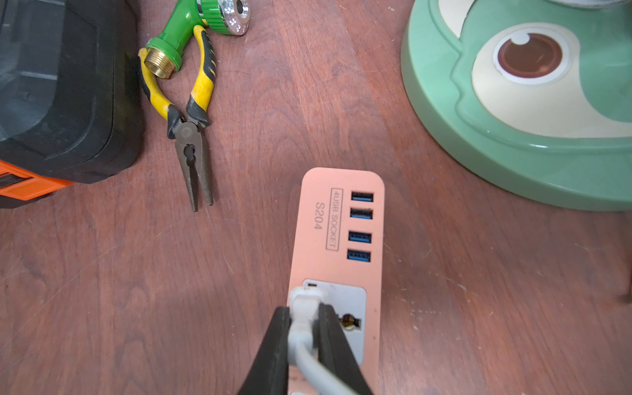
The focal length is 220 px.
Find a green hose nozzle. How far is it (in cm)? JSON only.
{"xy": [224, 15], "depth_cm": 19.9}
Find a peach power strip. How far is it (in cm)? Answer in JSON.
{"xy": [336, 258], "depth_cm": 11.4}
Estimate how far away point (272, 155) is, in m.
0.186
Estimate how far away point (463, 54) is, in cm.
15.6
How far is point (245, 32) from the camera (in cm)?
22.2
